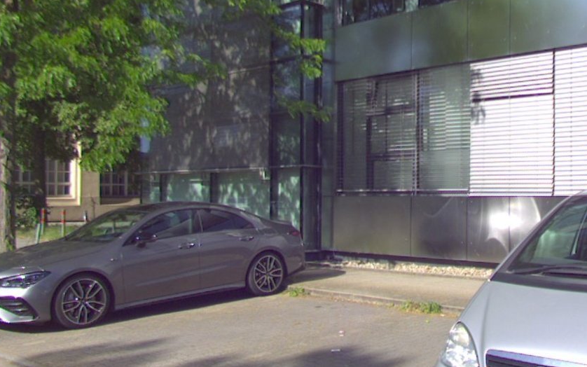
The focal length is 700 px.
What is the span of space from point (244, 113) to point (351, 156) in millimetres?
2761

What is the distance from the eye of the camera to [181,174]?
17.1 m

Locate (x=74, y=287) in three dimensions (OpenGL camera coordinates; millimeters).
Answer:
(-2507, -1178, -8651)

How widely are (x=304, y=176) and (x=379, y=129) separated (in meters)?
1.80

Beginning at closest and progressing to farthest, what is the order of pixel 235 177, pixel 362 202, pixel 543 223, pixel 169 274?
pixel 543 223 < pixel 169 274 < pixel 362 202 < pixel 235 177

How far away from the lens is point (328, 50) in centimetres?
1187

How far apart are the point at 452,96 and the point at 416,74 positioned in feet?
2.57

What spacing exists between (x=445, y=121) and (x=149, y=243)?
5906mm

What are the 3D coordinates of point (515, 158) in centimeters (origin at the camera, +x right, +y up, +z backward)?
(358, 39, -1090)

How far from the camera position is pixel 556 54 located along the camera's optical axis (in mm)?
10432

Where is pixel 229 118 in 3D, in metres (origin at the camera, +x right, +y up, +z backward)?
(-1.36, 1.39, -15.71)

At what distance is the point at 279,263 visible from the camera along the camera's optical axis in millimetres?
10548

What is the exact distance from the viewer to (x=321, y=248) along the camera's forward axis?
46.8 ft

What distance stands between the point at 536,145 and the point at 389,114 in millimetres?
3299

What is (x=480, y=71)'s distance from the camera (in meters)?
11.5

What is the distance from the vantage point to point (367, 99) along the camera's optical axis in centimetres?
1382

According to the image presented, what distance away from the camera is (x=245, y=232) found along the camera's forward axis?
10.3 meters

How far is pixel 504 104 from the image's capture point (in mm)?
11101

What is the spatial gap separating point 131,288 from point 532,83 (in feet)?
21.8

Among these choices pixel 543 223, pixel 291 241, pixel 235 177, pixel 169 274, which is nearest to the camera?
pixel 543 223

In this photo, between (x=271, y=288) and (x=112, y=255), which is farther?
(x=271, y=288)

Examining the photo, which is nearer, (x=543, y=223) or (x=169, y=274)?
(x=543, y=223)
